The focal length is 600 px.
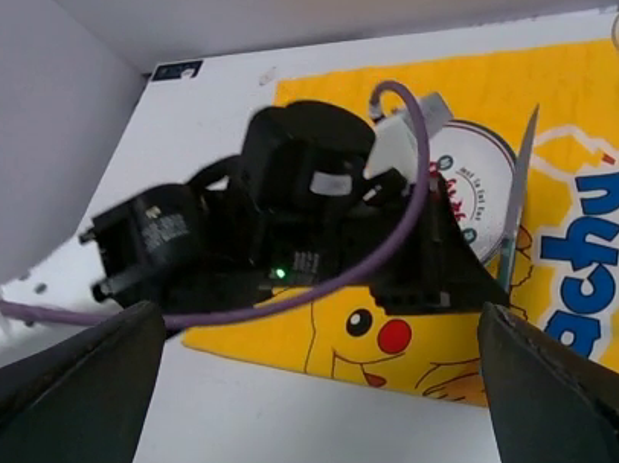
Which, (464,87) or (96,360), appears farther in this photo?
(464,87)

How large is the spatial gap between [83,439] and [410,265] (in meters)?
0.32

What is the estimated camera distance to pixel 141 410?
13.6 cm

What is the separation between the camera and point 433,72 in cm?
70.6

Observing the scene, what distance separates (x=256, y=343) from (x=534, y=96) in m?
0.40

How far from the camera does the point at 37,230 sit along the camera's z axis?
3.116 feet

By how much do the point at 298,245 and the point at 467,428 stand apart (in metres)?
0.25

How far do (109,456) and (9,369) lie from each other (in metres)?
0.03

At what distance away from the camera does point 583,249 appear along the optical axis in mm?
515

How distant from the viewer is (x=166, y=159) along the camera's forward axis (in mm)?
905

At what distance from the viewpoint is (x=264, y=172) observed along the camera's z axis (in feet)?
1.06

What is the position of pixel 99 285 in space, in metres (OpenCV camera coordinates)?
(-0.114, 0.030, 0.331)

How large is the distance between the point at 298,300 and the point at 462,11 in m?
0.50

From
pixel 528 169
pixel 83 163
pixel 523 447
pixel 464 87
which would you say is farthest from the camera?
pixel 83 163

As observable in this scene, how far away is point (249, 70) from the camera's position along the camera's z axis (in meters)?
0.90

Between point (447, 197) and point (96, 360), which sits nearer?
point (96, 360)

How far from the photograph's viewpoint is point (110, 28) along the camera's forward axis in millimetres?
992

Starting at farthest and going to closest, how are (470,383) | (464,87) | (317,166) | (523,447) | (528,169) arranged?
(464,87)
(528,169)
(470,383)
(317,166)
(523,447)

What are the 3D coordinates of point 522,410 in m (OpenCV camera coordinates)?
(0.041, 0.035, 0.112)

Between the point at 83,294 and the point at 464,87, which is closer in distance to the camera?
the point at 83,294

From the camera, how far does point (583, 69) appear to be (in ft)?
1.97

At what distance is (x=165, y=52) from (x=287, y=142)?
0.77 meters

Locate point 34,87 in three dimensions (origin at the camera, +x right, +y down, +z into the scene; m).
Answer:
(-0.419, -0.219, 0.939)
